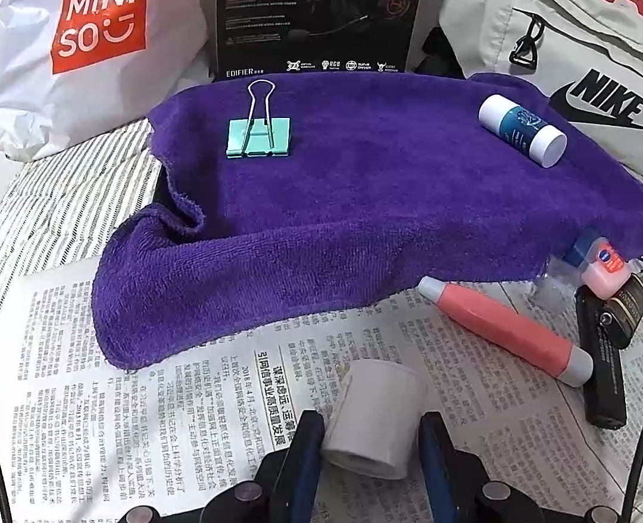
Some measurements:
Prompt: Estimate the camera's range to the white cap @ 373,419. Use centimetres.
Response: 9.5

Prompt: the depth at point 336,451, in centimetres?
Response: 9.2

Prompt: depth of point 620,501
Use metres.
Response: 0.085

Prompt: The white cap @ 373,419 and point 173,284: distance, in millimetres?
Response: 85

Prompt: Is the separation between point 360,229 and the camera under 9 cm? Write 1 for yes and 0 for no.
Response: 0

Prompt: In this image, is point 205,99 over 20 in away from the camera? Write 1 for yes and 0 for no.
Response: 0

